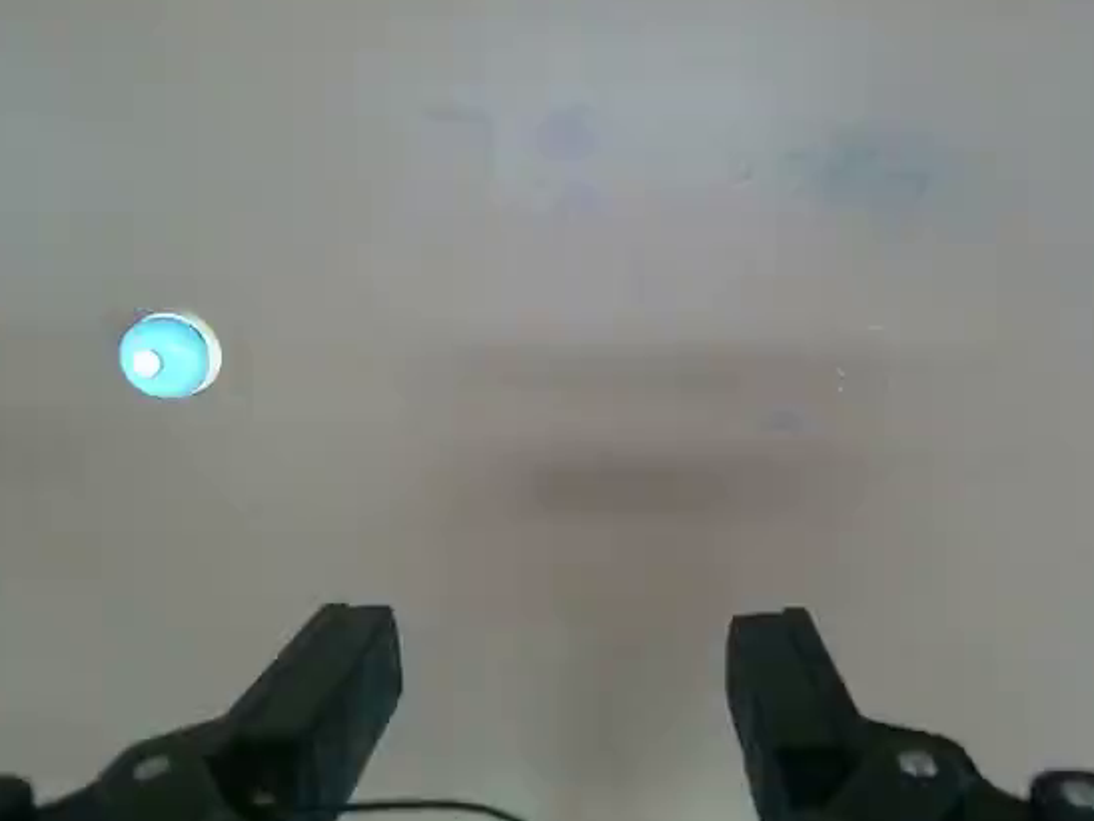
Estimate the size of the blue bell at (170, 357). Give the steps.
Real size ≈ 6.2 cm
Endpoints: (170, 312), (170, 398)
Size in the image = 398 - 312 = 86 px
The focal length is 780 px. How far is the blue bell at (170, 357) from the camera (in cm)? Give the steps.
Distance from the camera = focal length × real size / size in the image = 780 × 6.2 / 86 = 56.2 cm
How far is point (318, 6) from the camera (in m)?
0.52
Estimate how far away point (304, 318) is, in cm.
56.6
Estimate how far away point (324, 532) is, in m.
0.60
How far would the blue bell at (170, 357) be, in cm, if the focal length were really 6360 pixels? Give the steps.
Distance from the camera = focal length × real size / size in the image = 6360 × 6.2 / 86 = 458.5 cm
